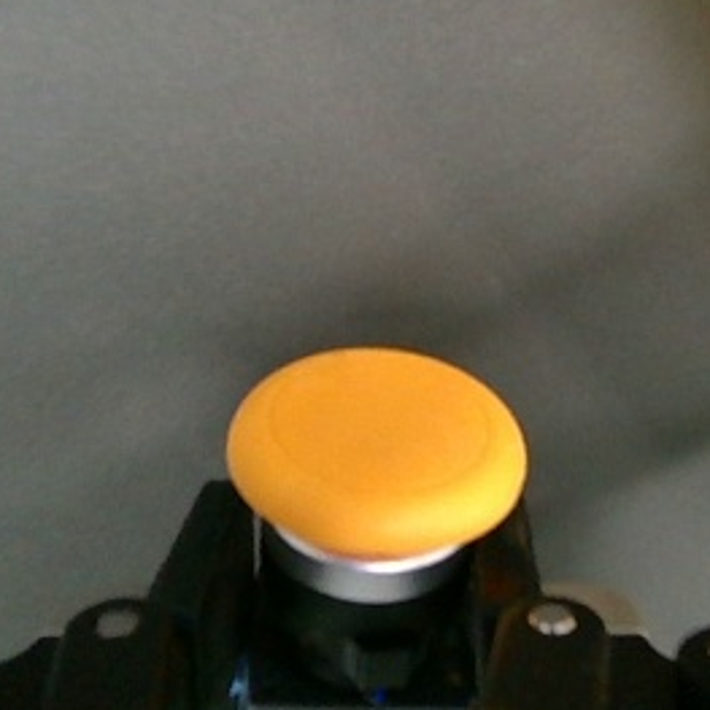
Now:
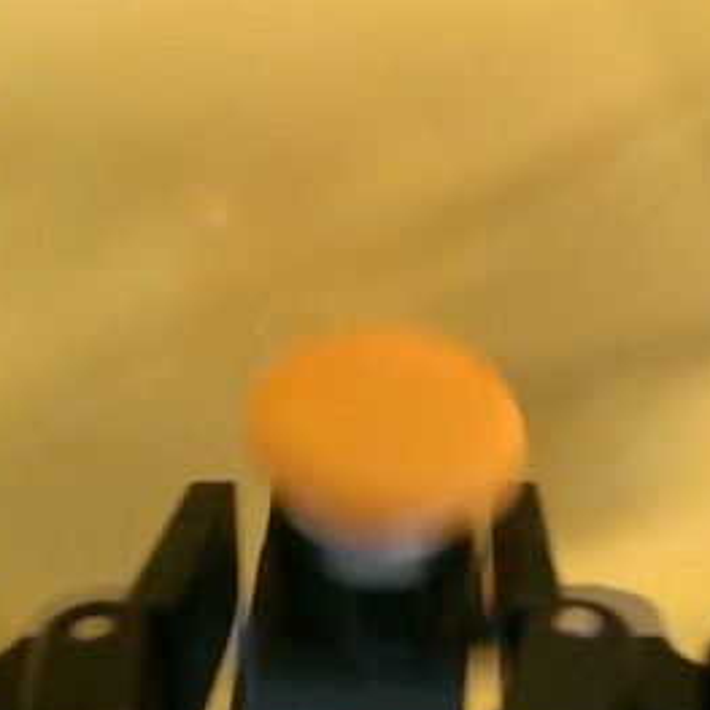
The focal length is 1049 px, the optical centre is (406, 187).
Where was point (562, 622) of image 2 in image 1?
on the gripper
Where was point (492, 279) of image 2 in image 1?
out of view
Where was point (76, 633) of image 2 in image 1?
on the gripper
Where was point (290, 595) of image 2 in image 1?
moved
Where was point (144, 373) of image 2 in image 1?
out of view
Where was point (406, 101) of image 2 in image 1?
out of view
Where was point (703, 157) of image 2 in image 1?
out of view
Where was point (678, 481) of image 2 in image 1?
out of view
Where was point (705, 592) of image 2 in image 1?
out of view
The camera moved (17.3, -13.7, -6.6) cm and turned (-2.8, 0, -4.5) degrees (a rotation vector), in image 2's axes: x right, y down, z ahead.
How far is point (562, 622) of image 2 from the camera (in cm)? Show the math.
Same point in image 1: it moves with the camera, so can't triangulate
Estimated depth ≈ 11.6 cm
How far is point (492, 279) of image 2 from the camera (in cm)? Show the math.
Same point in image 1: out of view, so can't triangulate
Estimated depth ≈ 18.8 cm
